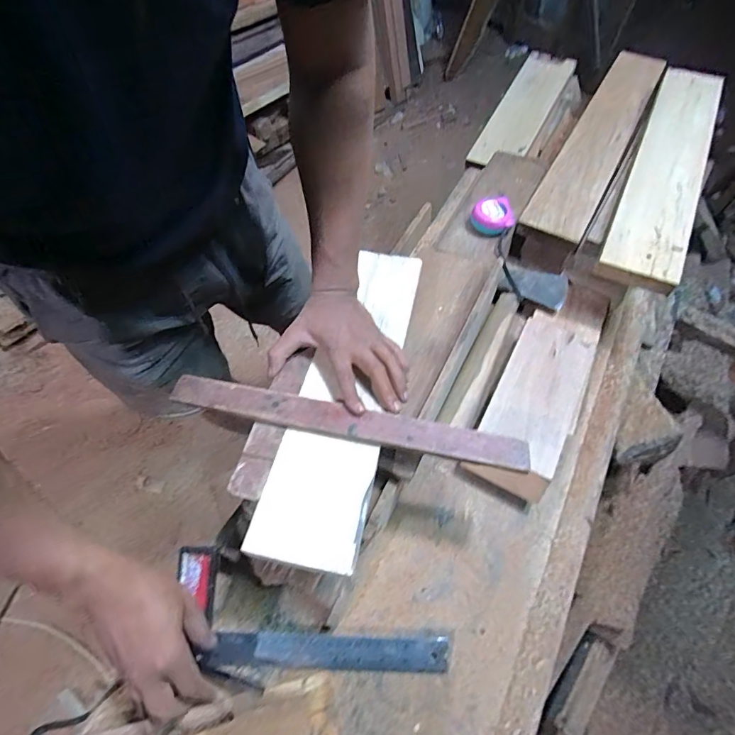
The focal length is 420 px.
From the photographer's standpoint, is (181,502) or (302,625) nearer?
(302,625)

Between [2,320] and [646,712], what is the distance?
2148 millimetres

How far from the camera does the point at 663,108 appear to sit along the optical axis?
85.7 centimetres

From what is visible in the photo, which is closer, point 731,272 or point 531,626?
point 531,626

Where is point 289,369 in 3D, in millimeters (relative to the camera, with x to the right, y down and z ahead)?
(-96, 3, 520)

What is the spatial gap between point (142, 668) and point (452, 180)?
1847 mm

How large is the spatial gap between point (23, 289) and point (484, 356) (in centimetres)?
59.4

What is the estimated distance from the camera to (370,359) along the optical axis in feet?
1.60

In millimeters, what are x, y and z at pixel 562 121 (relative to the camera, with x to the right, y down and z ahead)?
(466, -588, 1015)

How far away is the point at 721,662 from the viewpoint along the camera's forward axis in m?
1.19

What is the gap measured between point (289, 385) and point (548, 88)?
3.043ft

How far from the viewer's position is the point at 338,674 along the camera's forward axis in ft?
1.52

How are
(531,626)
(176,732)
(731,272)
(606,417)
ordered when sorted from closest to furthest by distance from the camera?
(176,732) < (531,626) < (606,417) < (731,272)

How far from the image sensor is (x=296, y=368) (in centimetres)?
51.9

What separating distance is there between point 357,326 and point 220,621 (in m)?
0.37

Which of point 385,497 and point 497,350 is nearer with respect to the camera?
point 385,497

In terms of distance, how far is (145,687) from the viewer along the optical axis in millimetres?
373

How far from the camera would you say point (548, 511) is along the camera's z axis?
561 millimetres

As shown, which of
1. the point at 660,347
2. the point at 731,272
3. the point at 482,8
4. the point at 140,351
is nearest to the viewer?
the point at 140,351

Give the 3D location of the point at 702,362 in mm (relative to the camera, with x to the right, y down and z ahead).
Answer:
(869, -14, 1102)

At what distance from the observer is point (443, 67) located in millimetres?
2343

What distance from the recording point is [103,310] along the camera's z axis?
50.4 centimetres

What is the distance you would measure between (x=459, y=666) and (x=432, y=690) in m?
0.04
